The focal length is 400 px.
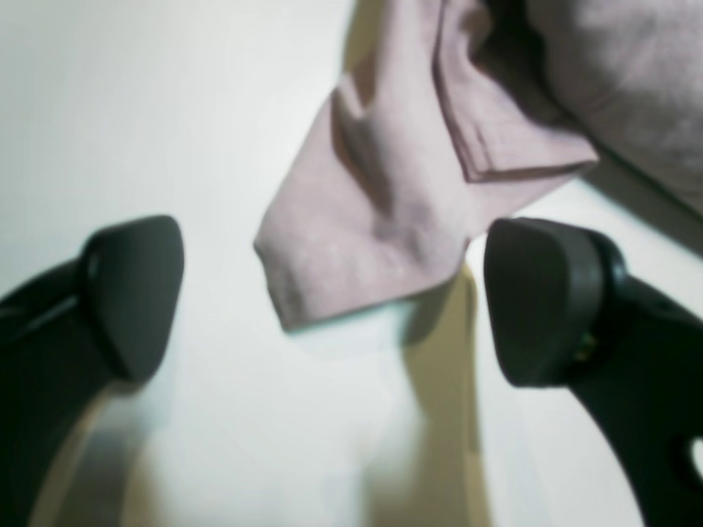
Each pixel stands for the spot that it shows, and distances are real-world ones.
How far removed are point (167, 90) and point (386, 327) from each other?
0.097 metres

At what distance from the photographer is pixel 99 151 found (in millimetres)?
114

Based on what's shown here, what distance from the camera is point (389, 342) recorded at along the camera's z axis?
0.122 meters

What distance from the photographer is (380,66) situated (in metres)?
0.114

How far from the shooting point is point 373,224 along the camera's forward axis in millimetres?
114

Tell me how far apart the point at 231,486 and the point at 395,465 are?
0.049 metres

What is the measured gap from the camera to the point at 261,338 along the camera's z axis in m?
0.117

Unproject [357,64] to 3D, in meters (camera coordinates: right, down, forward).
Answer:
(0.002, -0.062, 0.124)

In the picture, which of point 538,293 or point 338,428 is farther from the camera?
point 338,428

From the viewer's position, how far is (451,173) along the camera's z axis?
0.119 m

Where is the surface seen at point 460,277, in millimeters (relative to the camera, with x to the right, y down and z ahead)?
(34, 5, 127)

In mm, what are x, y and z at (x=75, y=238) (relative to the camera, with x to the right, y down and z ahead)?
(-80, -7, 112)

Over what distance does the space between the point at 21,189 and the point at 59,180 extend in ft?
0.035

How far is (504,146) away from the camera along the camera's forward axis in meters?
0.124

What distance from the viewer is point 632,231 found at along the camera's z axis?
13.7 cm

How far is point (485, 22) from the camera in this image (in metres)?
0.124

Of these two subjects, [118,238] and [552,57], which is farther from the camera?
[552,57]

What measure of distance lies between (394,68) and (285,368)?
0.091 m

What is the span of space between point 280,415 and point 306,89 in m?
0.099

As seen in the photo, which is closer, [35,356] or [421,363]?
[35,356]
